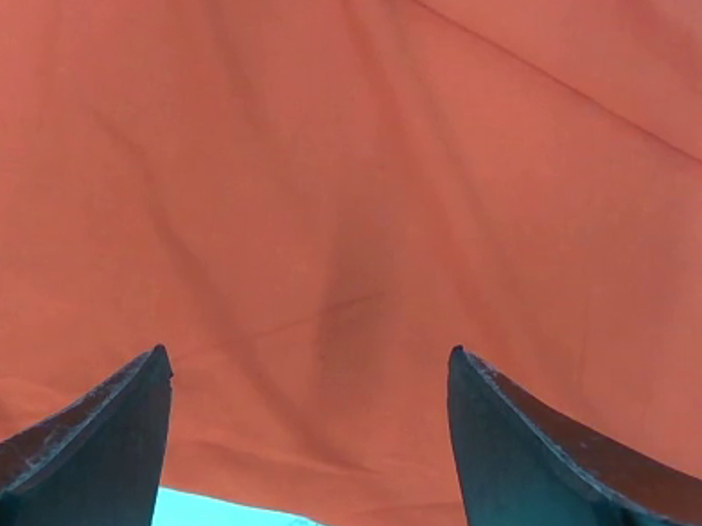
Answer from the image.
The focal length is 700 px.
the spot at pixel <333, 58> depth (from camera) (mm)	275
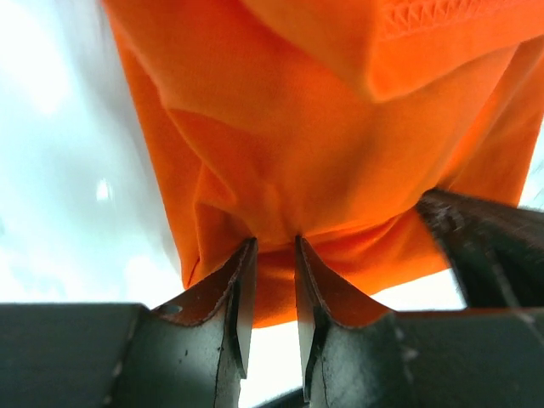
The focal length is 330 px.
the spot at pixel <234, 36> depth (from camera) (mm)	96
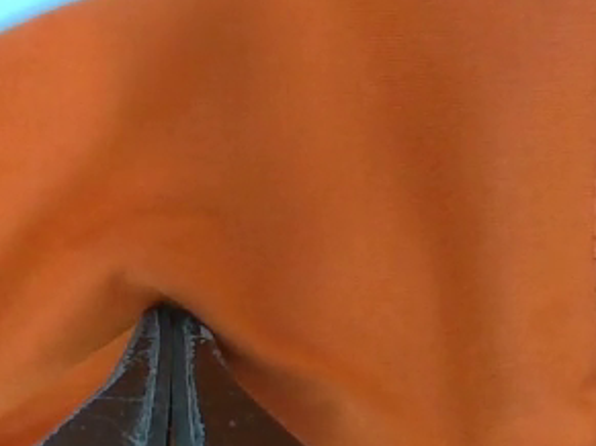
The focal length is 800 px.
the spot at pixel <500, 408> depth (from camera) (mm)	149
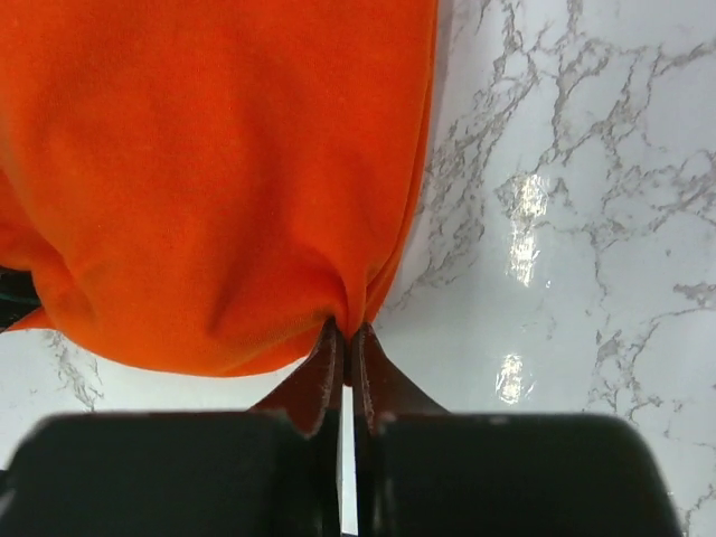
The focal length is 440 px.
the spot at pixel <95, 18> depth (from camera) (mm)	120
